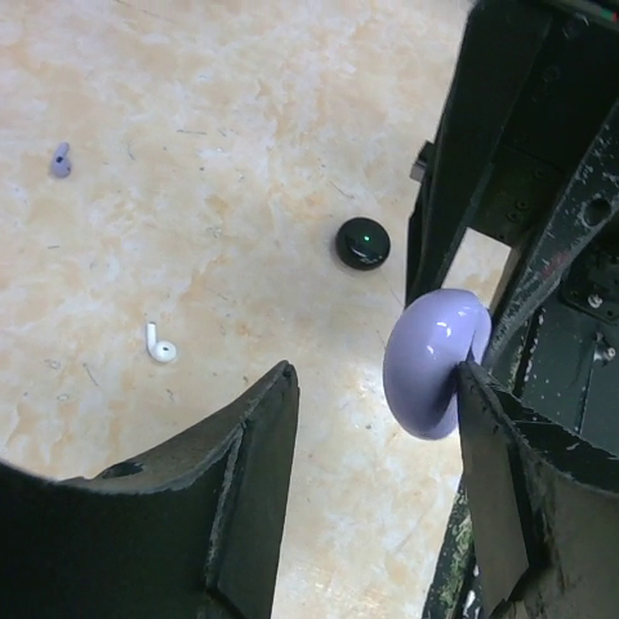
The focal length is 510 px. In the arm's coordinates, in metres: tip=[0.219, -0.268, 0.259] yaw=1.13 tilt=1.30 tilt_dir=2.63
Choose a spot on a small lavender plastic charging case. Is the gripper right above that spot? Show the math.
Small lavender plastic charging case: at (448, 323)
Spot straight below the gripper: (303, 470)
Offset right in the picture ≈ 0.018 m
Offset up in the picture ≈ 0.013 m
Picture right, in the arm's axes = (cos(yaw), sin(yaw)) = (cos(1.13), sin(1.13)) = (0.427, 0.904)
Picture up, in the arm's axes = (-sin(yaw), cos(yaw)) = (-0.904, 0.427)
Move = offset right × picture right + offset up × picture up = 0.018 × (0.427, 0.904) + 0.013 × (-0.904, 0.427) = (-0.004, 0.022) m
New position = tip + move = (0.219, -0.268) + (-0.004, 0.022) = (0.215, -0.246) m
Length of the move = √((-0.004)² + 0.022²) = 0.022 m
Lined up (within 0.02 m)? 0.022 ≥ 0.02, so no
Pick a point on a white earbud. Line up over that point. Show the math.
White earbud: at (164, 351)
Spot straight below the gripper: (303, 470)
Offset right in the picture ≈ -0.107 m
Offset up in the picture ≈ 0.078 m
Picture right, in the arm's axes = (cos(yaw), sin(yaw)) = (cos(1.13), sin(1.13)) = (0.427, 0.904)
Picture up, in the arm's axes = (-sin(yaw), cos(yaw)) = (-0.904, 0.427)
Move = offset right × picture right + offset up × picture up = -0.107 × (0.427, 0.904) + 0.078 × (-0.904, 0.427) = (-0.116, -0.063) m
New position = tip + move = (0.219, -0.268) + (-0.116, -0.063) = (0.103, -0.331) m
Length of the move = √((-0.116)² + (-0.063)²) = 0.132 m
Lined up before the move (within 0.02 m)? 0.132 ≥ 0.02, so no
